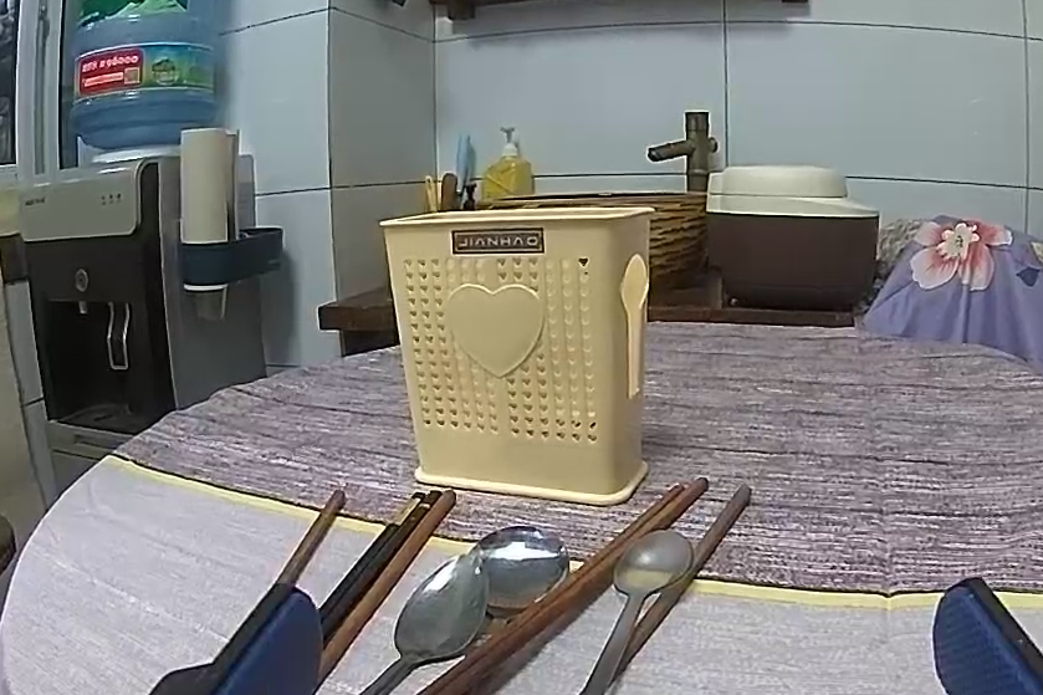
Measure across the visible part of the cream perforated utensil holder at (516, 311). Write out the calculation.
Real size ≈ 13.6 cm
Opposite edges: (402, 354), (642, 354)
Size in pixels = 642 − 402 = 240 px
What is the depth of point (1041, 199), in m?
1.30
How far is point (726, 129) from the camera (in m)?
1.39
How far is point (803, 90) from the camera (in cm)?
134.6
